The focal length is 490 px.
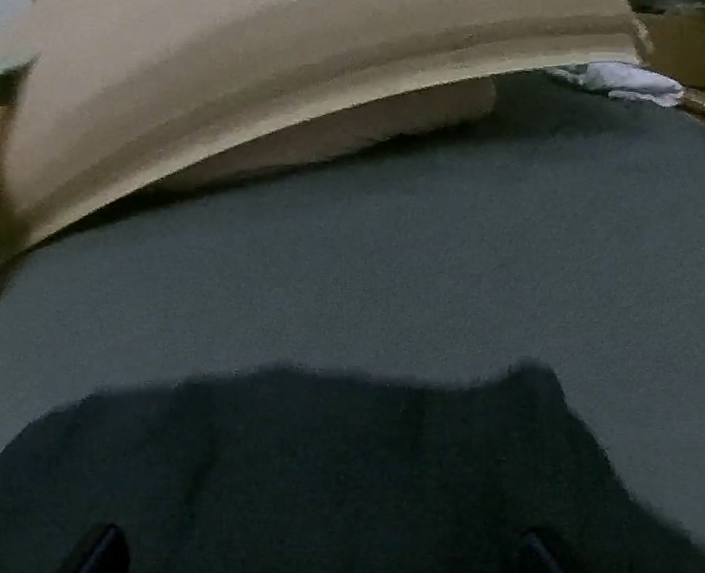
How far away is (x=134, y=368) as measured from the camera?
358 mm

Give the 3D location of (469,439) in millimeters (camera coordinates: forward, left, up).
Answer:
(227, -59, -73)

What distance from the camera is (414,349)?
12.82 inches

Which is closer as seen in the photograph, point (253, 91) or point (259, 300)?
point (259, 300)

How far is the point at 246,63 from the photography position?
0.546 metres

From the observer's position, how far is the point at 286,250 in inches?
18.33

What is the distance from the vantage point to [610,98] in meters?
0.793

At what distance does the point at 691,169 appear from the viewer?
0.508 m

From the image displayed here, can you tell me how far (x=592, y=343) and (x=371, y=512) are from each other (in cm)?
20.3

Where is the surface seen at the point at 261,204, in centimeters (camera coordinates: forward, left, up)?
(57.1, 10.5, 9.9)

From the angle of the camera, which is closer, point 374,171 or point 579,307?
point 579,307

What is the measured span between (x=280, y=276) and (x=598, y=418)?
0.932ft

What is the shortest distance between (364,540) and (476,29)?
54.4 cm

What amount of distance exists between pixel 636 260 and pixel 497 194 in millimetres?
167

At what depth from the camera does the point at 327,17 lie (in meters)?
0.513

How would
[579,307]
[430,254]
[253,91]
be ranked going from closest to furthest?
[579,307] → [430,254] → [253,91]

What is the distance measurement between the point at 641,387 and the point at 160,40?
0.632 meters

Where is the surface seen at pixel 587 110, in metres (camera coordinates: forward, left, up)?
(0.727, -0.397, 0.315)

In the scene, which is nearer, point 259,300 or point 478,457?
point 478,457

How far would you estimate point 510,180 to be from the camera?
521 mm

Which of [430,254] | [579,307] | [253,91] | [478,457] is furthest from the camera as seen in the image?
[253,91]

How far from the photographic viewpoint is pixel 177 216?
59.9 cm

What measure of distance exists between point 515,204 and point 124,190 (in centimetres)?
51.5
